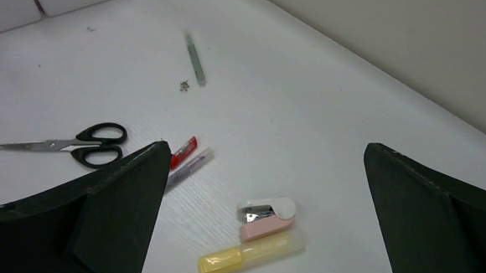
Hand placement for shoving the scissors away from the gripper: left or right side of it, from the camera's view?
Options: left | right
right
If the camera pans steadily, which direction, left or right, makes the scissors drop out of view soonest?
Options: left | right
right
